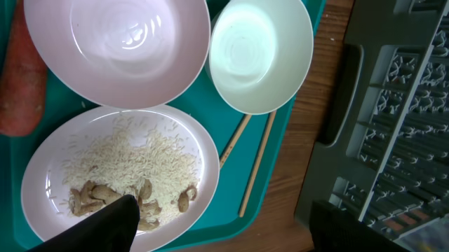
Operator: How far sideways must you move the gripper to be aligned with the white bowl at 122,47? A rough figure will do.
Robot: left: 91 mm
Operator: Say how far the tool tip is from the teal tray at 219,225. A rough figure will do.
Robot: around 268 mm
Operator: I need the approach-axis distance from the fingertips to the white bowl at 122,47. A rough figure will do.
Robot: around 140 mm
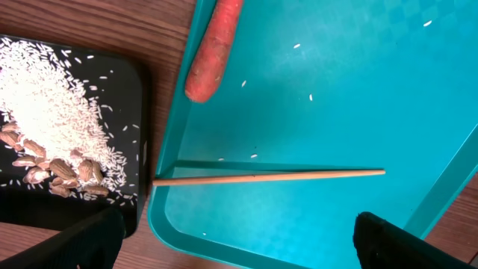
Operator: How far sideways must you move the gripper to be aligned with the orange carrot at 206,72? A rough figure will do.
Robot: left: 27 mm
Operator: Say how far the tool tip is from the teal tray at 384,68. A rough figure will do.
Robot: around 203 mm
Operator: I need the approach-axis distance from the fingertips to the orange carrot at 206,72. A rough figure will do.
Robot: around 131 mm
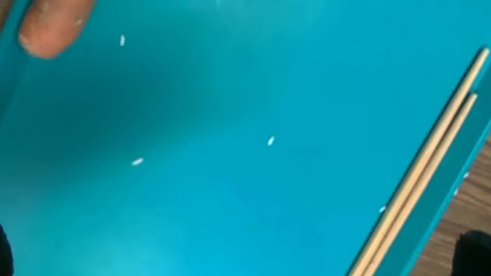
Operator: How far sideways must you move the gripper to be aligned with the orange carrot at 65,2? A rough figure will do.
Robot: left: 84 mm
Operator: Say how far the tool tip is from the teal tray at 195,245. A rough figure will do.
Robot: around 224 mm
Operator: I need the approach-axis distance from the fingertips to the orange carrot at 65,2. A rough figure will do.
Robot: around 157 mm
